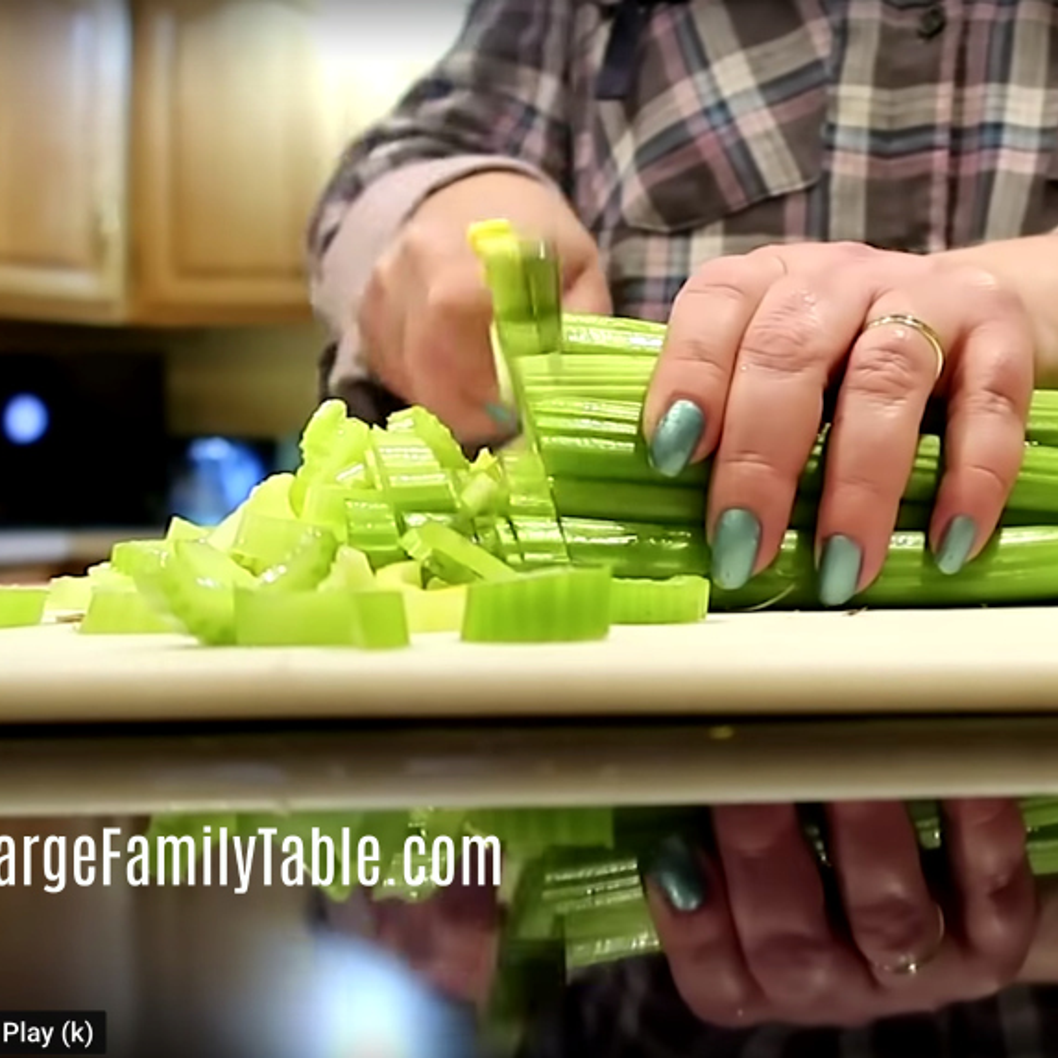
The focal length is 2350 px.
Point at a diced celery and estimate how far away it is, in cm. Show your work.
Location: (320, 619)
Edges: (235, 617), (405, 621)
Size in the image = √((405 − 235)² + (621 − 617)²) = 170 px
Real size ≈ 3.5 cm
Distance from the camera = focal length × real size / size in the image = 2350 × 3.5 / 170 = 48.4 cm
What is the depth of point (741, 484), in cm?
53.8
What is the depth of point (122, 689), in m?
0.450
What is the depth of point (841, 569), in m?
0.548
